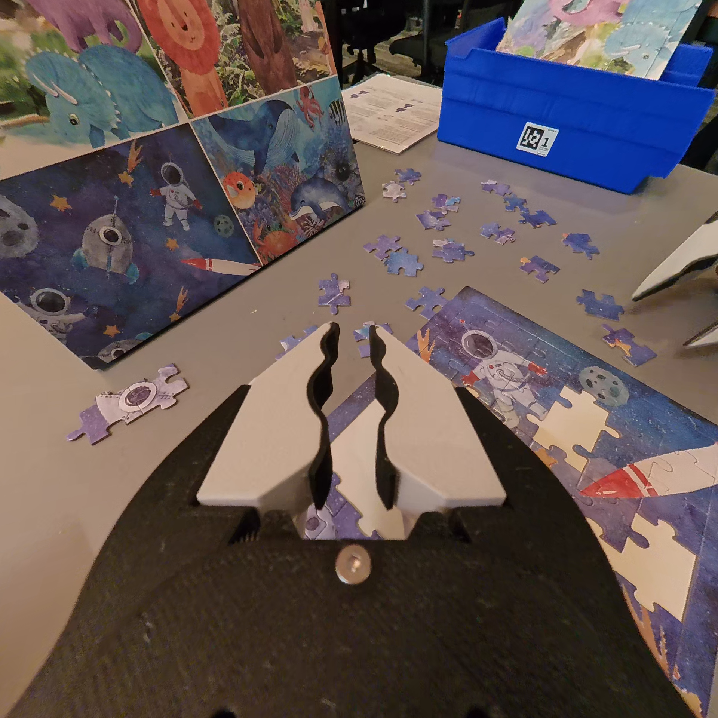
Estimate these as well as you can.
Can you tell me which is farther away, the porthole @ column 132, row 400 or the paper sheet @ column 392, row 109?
the paper sheet

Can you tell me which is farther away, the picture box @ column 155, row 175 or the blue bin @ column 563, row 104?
the blue bin

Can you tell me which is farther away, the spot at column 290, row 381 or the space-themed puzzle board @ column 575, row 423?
the space-themed puzzle board @ column 575, row 423

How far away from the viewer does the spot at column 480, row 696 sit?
4 cm

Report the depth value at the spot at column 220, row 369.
22 cm

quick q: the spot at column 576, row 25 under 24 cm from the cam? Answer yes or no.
no

